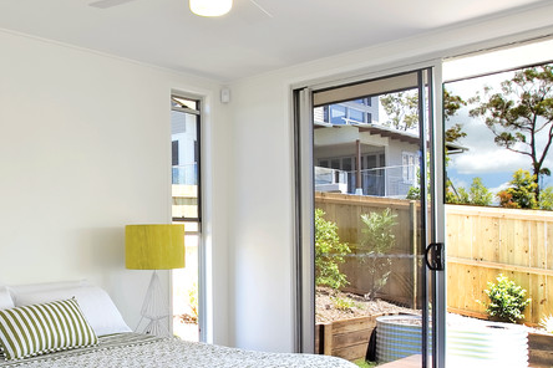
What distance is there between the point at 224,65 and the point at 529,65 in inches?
95.7

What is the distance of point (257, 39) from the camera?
14.2 feet

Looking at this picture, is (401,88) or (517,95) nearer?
(401,88)

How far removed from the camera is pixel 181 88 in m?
5.08

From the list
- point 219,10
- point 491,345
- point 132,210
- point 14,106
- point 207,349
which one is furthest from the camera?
point 491,345

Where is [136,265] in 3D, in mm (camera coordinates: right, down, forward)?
(-972, 565, 4100)

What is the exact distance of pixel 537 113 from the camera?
6.63 metres

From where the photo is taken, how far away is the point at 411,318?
451 cm

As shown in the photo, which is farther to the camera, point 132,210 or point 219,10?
point 132,210

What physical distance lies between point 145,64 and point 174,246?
1.52 metres

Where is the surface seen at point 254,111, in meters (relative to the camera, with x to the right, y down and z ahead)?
(-0.21, -0.61, 5.31)

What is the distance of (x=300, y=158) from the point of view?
5.15 meters

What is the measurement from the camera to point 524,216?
6.63m

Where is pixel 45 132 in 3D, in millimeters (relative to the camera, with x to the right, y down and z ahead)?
(-1572, -359, 3979)

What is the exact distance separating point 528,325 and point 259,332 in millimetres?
2945

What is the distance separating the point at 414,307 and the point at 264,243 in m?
1.29

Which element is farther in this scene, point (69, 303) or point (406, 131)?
point (406, 131)

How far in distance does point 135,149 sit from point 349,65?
172cm

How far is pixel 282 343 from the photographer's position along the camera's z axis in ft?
16.4

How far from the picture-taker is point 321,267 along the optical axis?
5.01m

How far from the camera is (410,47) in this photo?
458 centimetres

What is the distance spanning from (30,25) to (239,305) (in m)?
2.84

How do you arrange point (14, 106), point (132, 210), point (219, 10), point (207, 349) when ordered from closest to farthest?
1. point (219, 10)
2. point (207, 349)
3. point (14, 106)
4. point (132, 210)
